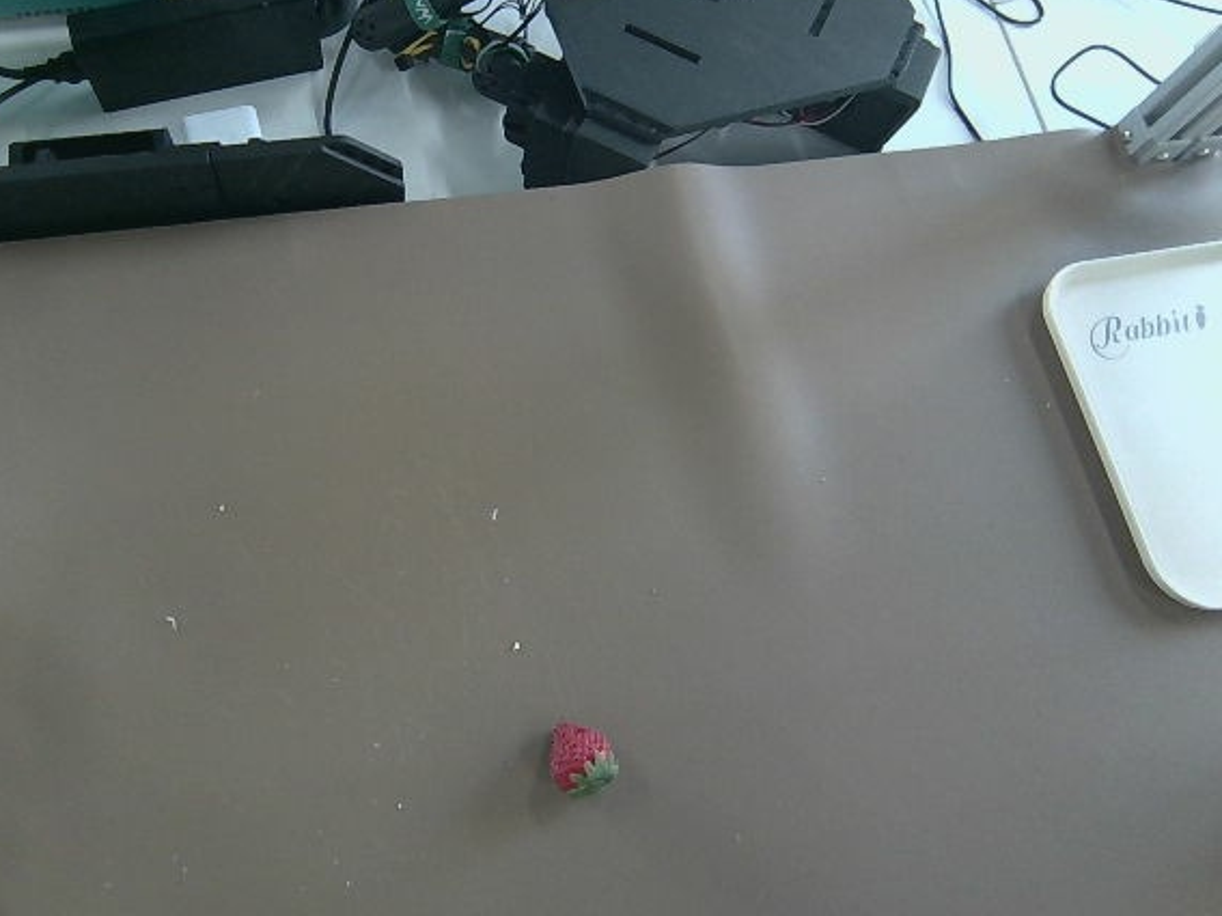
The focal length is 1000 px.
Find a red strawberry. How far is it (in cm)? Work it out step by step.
Pixel: (582, 755)
Endpoints: (584, 727), (584, 794)
Span in the image = 794 − 727 = 67 px
True span ≈ 3.1 cm
Depth = focal length × true span ÷ span in the image = 1000 × 3.1 ÷ 67 = 46.3 cm
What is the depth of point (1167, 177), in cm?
67.6
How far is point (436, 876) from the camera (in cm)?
48.7
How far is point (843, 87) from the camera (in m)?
0.654
